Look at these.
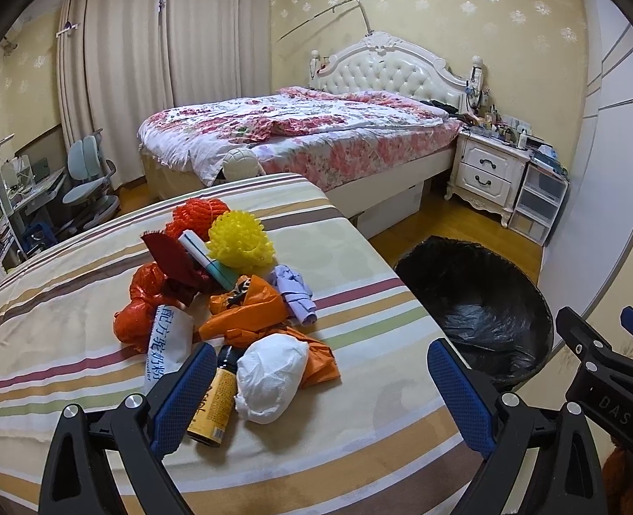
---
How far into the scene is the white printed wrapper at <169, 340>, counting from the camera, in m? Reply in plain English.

It's about 0.164m away.

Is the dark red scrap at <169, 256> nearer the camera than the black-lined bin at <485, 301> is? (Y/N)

Y

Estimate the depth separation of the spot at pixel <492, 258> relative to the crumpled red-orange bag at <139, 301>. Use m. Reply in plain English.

The spot at pixel <492, 258> is farther by 0.203m.

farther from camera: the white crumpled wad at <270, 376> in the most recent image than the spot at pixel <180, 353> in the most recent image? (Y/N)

N

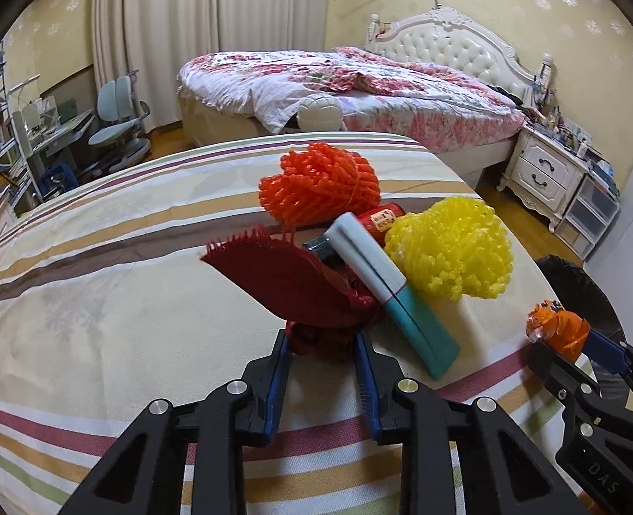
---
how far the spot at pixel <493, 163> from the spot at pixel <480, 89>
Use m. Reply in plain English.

My estimate is 0.465m.

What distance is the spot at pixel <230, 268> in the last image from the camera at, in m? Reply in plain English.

0.077m or so.

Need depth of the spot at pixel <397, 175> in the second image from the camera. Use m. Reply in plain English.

0.243m or so.

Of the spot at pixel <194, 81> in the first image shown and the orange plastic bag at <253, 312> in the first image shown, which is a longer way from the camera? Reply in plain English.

I'd go with the spot at pixel <194, 81> in the first image shown.

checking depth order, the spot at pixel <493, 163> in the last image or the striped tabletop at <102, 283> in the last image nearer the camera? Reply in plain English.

The striped tabletop at <102, 283> in the last image is nearer the lens.

